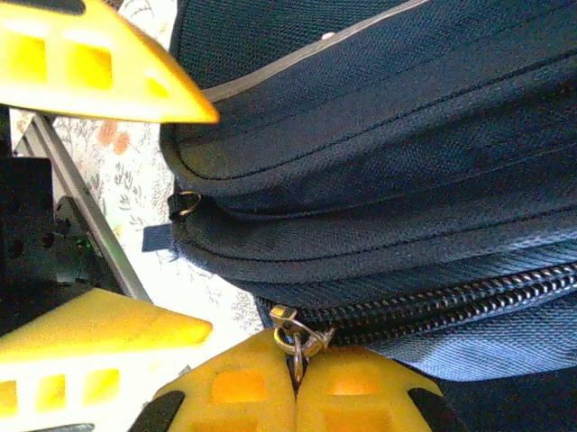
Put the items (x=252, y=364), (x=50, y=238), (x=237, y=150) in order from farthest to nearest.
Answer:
(x=50, y=238) > (x=237, y=150) > (x=252, y=364)

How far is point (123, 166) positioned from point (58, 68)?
1.111 ft

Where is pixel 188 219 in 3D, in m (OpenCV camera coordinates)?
(-0.030, 0.001, 0.102)

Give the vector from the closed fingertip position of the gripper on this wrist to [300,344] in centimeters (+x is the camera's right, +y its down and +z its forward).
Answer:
(0.1, -0.6, -1.3)

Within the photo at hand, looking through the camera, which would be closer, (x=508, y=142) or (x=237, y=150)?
(x=508, y=142)

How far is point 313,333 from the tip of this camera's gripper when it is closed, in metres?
0.016

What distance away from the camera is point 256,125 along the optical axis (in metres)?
0.101

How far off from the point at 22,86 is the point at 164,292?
0.262m

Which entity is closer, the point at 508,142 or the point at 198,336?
the point at 508,142

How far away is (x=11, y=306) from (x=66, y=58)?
0.290 ft

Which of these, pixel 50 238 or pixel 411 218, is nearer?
pixel 411 218

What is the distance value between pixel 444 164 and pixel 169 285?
28.4 cm

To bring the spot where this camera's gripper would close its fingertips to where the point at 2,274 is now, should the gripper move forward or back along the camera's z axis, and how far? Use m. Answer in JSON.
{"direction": "forward", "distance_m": 0.026}

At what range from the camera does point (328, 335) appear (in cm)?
8.0

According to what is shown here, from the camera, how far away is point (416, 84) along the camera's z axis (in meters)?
0.083

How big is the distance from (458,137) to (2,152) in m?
0.150

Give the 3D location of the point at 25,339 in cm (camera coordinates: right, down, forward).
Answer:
(-7.4, 3.4, 9.6)

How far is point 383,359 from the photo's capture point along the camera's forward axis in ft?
0.239

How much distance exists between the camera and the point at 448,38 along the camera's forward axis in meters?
0.084

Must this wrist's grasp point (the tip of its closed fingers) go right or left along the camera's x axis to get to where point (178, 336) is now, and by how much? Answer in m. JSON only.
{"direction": "left", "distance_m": 0.034}

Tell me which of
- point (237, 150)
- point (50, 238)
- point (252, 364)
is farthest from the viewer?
point (50, 238)

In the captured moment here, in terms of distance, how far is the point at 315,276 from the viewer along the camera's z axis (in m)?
0.077

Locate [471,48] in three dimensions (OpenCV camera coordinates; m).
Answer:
(0.042, -0.039, 0.080)

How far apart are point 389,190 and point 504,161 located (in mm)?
25

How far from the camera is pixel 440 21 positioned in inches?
3.39

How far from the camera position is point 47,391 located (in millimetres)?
92

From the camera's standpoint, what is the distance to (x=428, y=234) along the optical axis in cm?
7.2
